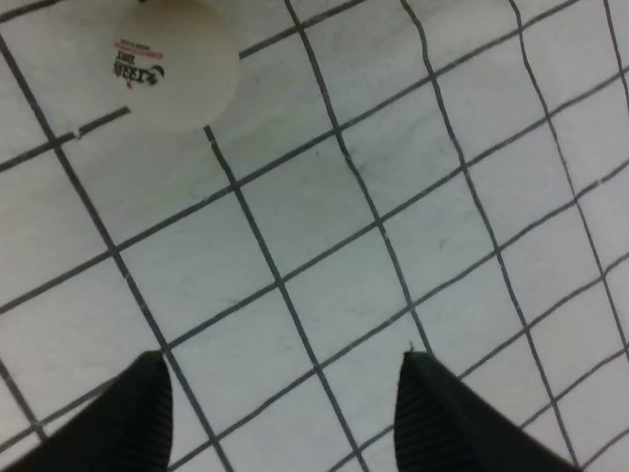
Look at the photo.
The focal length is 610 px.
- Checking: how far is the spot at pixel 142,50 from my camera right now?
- 18 cm
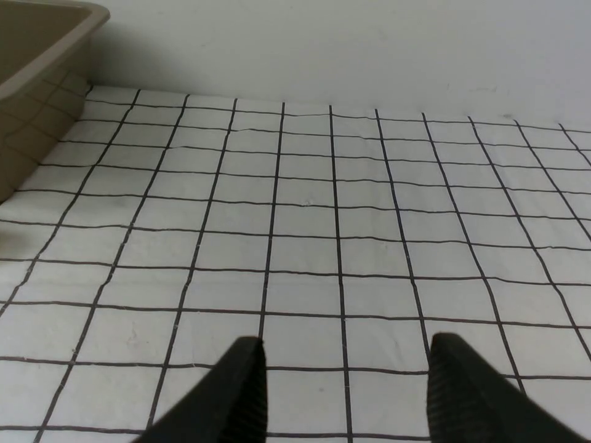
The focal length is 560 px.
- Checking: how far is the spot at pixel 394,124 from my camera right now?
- 55 cm
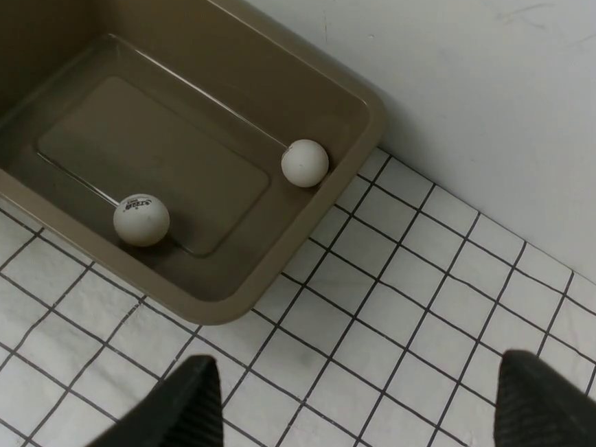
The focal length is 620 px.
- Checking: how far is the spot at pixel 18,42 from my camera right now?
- 52 cm
